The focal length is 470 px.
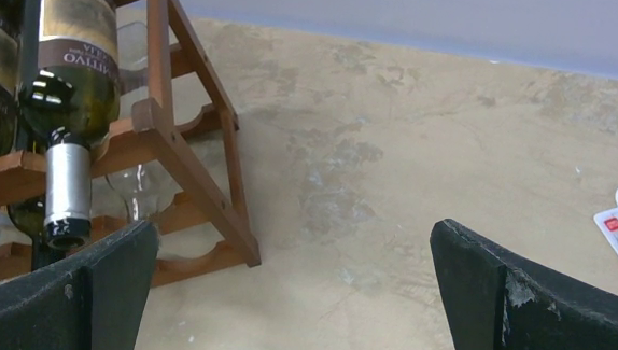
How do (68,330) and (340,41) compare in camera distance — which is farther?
(340,41)

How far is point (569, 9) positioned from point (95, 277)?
595 mm

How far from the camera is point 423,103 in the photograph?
0.612 meters

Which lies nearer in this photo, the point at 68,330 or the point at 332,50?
the point at 68,330

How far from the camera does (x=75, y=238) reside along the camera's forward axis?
0.305m

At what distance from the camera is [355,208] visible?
551mm

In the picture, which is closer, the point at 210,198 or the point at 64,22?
the point at 64,22

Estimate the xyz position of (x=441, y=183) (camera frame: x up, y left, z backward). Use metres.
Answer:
(-0.010, -0.154, -0.547)

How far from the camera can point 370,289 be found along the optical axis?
49.8 centimetres

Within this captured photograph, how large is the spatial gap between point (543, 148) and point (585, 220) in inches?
3.80

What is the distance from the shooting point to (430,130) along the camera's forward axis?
58.8 centimetres

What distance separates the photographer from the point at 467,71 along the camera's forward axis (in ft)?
2.052

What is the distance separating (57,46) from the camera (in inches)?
13.10

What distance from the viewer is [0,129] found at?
35.8cm

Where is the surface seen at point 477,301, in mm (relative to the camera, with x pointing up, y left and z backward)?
(-31, -41, -114)

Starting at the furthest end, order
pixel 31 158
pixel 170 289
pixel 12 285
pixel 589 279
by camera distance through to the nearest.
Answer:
1. pixel 170 289
2. pixel 589 279
3. pixel 31 158
4. pixel 12 285

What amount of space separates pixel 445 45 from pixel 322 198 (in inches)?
11.04

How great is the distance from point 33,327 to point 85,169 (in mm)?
268

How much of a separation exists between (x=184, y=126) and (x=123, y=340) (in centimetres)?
55.0

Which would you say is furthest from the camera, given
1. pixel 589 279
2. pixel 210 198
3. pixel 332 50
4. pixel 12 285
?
pixel 332 50

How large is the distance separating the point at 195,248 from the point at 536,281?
0.507 m

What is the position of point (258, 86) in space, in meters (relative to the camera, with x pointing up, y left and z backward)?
(0.129, 0.074, -0.685)

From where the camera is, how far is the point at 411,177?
1.835 ft
